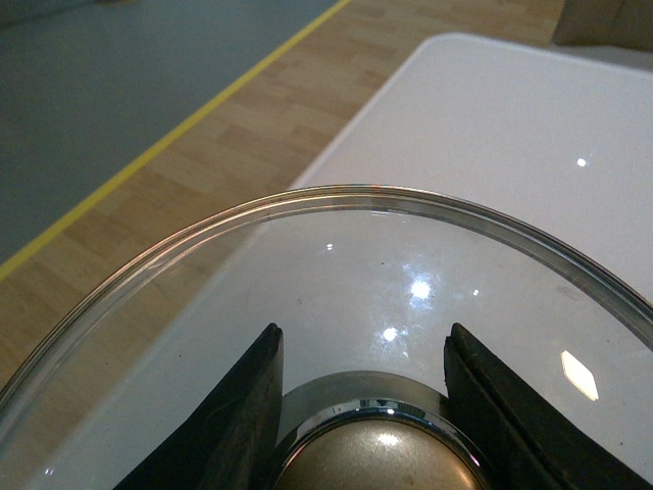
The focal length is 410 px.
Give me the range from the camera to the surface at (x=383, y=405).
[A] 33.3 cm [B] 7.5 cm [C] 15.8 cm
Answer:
B
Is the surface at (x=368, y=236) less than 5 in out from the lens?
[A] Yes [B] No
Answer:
B
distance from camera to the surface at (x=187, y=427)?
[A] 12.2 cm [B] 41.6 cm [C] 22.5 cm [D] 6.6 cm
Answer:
D
